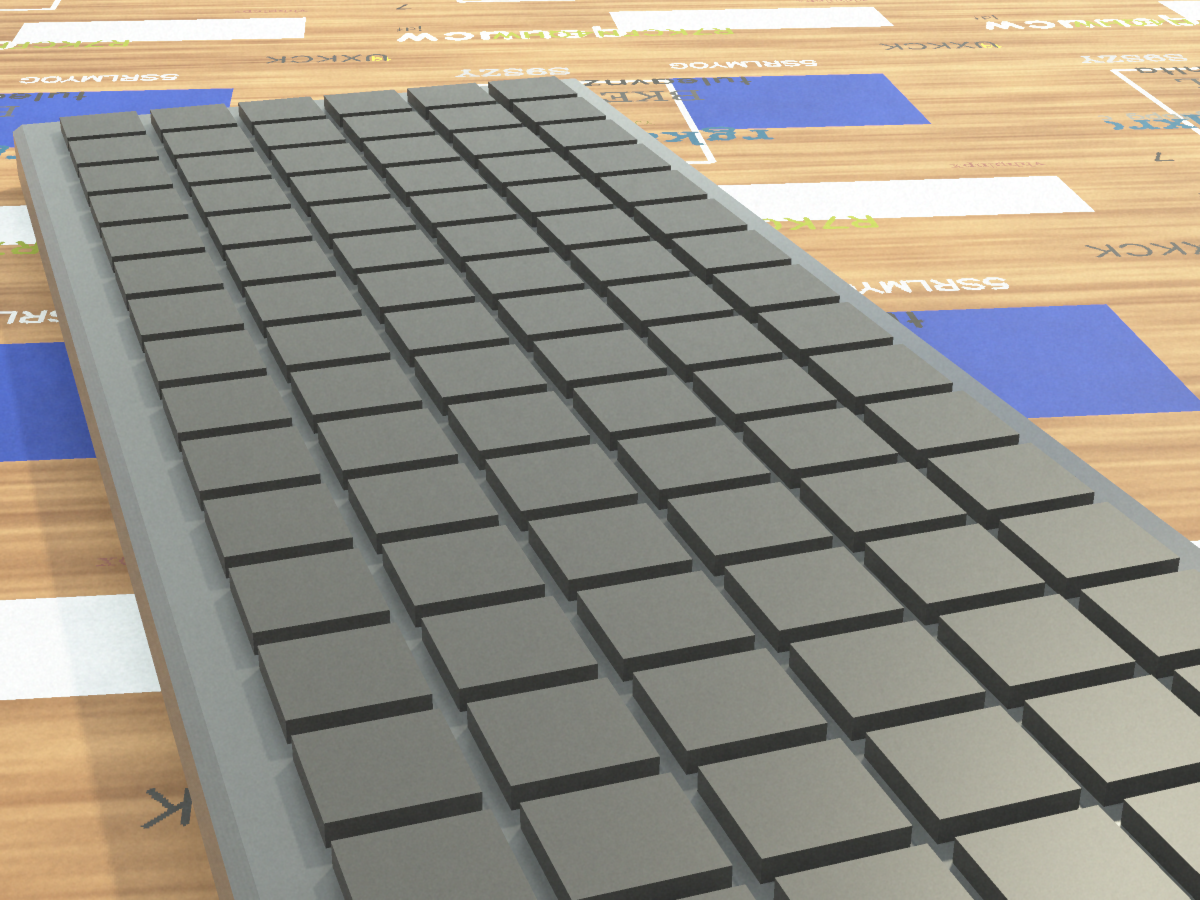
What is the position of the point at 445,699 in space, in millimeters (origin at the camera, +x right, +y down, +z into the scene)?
(-17, 28, 214)

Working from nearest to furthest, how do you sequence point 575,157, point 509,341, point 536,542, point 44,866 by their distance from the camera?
point 44,866, point 536,542, point 509,341, point 575,157

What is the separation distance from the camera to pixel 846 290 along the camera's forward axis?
329 millimetres

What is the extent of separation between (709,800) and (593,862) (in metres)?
0.017

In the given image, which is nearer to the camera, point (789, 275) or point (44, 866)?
point (44, 866)

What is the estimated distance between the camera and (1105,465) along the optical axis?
11.83 inches

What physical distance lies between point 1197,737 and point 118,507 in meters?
0.144

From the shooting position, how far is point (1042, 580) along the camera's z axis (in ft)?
0.763

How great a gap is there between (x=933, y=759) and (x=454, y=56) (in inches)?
14.46

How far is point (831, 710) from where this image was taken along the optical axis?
0.211 meters

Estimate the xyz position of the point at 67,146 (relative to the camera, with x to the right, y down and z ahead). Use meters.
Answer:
(-0.110, -0.063, 0.400)

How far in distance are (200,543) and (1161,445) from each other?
0.503 feet

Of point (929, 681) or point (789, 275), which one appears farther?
point (789, 275)

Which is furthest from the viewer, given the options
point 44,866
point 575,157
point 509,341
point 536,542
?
point 575,157

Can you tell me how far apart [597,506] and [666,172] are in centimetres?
14.2

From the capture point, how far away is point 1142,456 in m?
0.304

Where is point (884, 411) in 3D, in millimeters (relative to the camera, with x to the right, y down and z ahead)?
(41, -6, 277)

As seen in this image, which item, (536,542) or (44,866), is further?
(536,542)

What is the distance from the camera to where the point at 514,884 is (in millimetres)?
180

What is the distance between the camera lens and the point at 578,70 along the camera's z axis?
20.37 inches

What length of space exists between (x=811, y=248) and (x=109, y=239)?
0.454 feet

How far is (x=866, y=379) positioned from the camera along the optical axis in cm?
28.7

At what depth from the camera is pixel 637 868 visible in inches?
7.17
